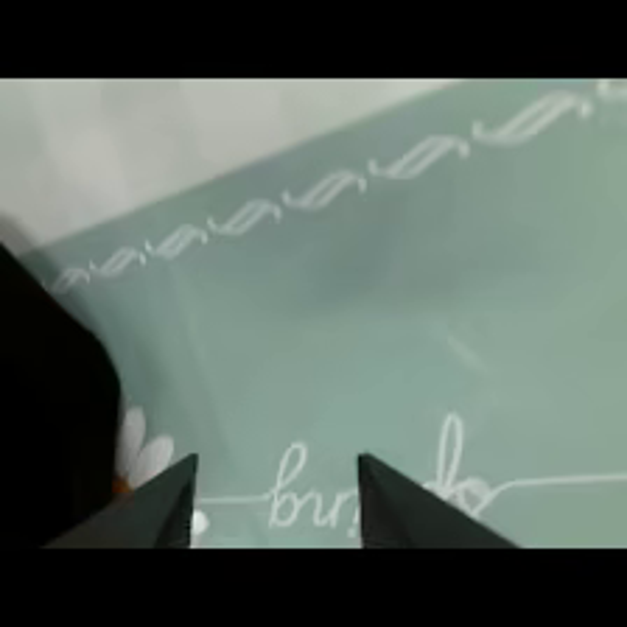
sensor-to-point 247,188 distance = 247 mm
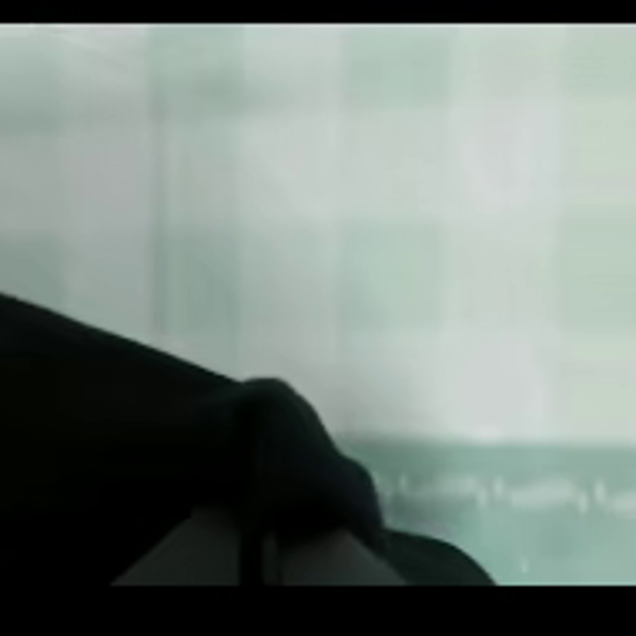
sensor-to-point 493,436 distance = 305 mm
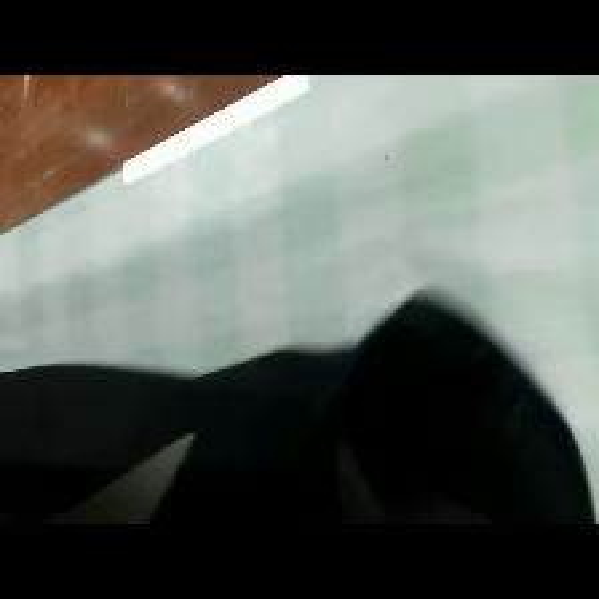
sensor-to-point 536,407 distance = 264 mm
